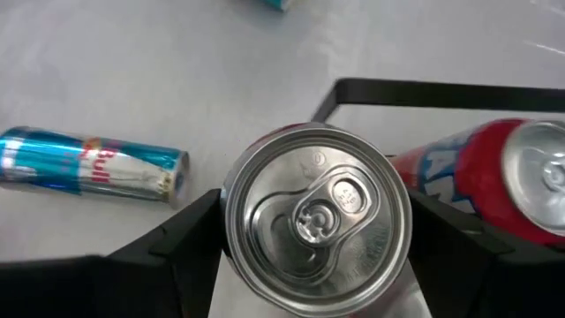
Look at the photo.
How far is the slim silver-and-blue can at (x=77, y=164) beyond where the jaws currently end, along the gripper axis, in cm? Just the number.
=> 10.4
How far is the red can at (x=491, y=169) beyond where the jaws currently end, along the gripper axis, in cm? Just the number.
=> 2.7
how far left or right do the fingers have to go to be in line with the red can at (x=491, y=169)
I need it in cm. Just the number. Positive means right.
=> 8.8
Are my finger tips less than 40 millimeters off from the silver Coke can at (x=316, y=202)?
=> yes
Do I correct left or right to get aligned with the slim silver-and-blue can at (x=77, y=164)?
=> left
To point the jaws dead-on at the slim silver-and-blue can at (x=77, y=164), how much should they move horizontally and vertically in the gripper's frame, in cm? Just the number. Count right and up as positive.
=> -16.5, -2.4
